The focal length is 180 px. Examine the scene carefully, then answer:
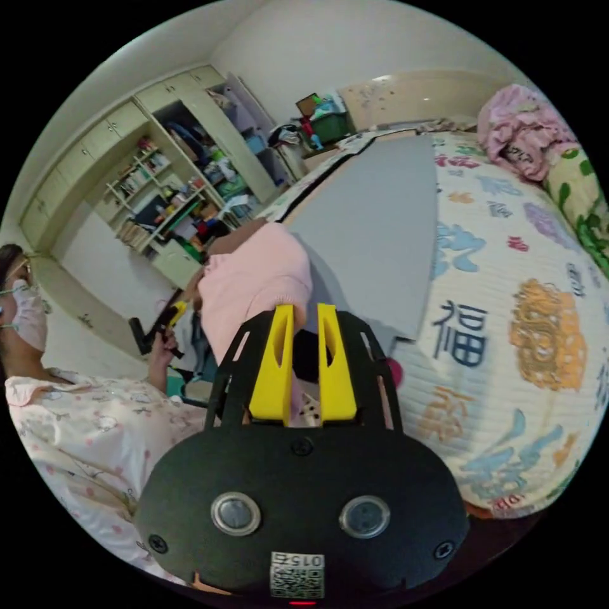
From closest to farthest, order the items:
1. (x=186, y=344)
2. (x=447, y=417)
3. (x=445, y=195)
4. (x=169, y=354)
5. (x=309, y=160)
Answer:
(x=447, y=417)
(x=445, y=195)
(x=169, y=354)
(x=186, y=344)
(x=309, y=160)

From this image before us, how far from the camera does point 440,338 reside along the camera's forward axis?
18.0cm

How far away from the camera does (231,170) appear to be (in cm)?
205.7

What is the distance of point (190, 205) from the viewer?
6.599 feet

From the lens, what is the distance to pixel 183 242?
87.07 inches

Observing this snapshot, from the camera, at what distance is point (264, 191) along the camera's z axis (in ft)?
8.29

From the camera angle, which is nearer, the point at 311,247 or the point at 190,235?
the point at 311,247

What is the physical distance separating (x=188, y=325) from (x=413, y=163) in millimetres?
1183

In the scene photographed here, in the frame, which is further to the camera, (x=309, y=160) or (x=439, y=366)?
(x=309, y=160)

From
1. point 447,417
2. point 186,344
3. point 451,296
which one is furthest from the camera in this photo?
point 186,344

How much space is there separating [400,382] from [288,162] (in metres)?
2.86

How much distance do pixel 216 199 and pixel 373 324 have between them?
110.49 inches

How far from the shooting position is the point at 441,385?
160 millimetres

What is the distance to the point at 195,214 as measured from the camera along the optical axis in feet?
7.46

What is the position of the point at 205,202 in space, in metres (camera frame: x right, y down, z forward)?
(-1.446, -1.611, 2.187)

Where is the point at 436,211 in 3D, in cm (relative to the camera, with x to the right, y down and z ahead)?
(30.0, -21.9, 29.7)

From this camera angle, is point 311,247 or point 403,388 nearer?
point 403,388

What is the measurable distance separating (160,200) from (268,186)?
67.89 inches

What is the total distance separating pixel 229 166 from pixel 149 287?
2.28 meters

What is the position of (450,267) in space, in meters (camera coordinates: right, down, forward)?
(0.231, -0.066, 0.219)

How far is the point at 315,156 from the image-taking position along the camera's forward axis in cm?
163.6

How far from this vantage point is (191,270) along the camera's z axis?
7.362ft
